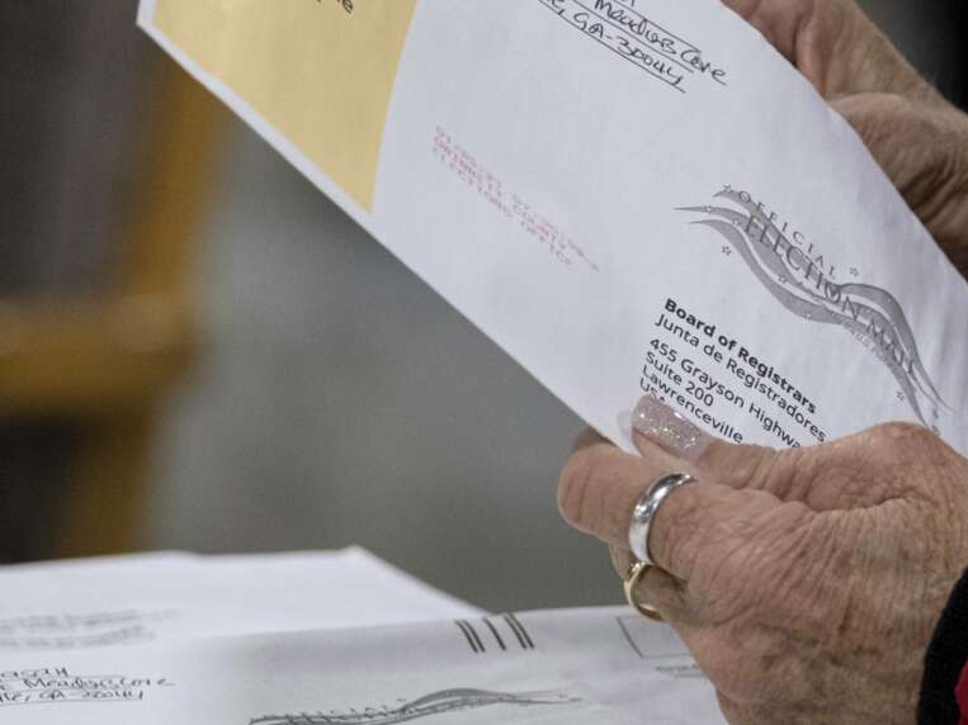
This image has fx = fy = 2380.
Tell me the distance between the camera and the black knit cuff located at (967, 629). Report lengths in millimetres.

Estimated at 551 millimeters.

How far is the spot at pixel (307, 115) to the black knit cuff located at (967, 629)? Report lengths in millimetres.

I get 214 millimeters.

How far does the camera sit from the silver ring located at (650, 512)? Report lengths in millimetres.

The silver ring located at (650, 512) sits about 584 millimeters away.

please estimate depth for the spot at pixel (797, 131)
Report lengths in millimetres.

Roughly 619 millimeters from the viewpoint.

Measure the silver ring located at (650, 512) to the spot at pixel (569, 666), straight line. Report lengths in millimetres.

About 97 millimeters.

